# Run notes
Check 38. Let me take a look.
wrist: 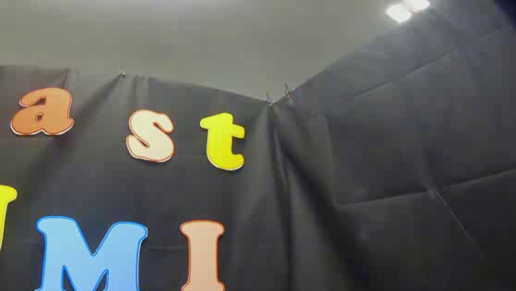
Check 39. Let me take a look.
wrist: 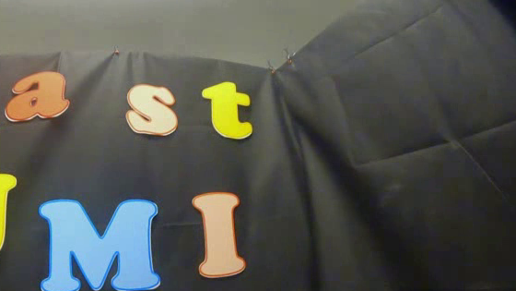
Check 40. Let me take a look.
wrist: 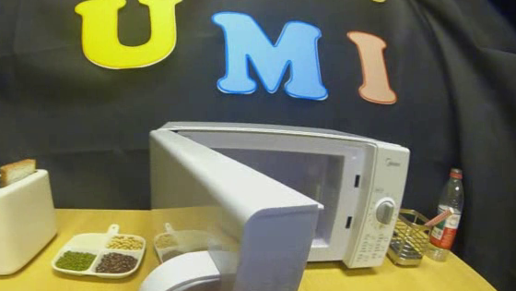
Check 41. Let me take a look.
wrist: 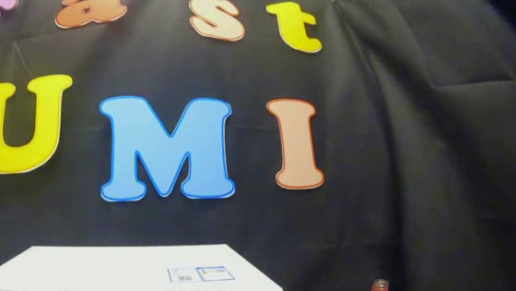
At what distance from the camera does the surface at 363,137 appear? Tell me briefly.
930 mm.
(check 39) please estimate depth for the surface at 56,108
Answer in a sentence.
Its depth is about 829 mm.
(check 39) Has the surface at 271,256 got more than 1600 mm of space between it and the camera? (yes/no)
No
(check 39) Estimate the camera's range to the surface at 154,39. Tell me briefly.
Approximately 1965 mm.
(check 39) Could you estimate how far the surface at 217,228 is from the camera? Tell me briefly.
Estimated at 882 mm.
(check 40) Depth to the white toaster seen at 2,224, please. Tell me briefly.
315 mm from the camera.
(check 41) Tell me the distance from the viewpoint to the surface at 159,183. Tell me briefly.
Around 710 mm.
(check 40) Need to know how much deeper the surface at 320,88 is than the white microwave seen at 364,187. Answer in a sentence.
That's about 455 mm.
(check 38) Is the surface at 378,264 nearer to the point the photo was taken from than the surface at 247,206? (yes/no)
Yes
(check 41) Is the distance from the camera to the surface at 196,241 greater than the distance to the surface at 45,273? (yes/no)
Yes
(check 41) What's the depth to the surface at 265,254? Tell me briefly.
Roughly 759 mm from the viewpoint.
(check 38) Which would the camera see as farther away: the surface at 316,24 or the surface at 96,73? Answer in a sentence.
The more distant is the surface at 316,24.
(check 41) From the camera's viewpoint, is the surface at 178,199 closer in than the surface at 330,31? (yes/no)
Yes
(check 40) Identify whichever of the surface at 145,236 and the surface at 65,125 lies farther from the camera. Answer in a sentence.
I'd go with the surface at 65,125.
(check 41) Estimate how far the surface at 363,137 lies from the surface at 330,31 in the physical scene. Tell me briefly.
About 463 mm, straight-line.
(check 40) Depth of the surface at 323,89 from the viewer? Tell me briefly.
Somewhere near 924 mm.
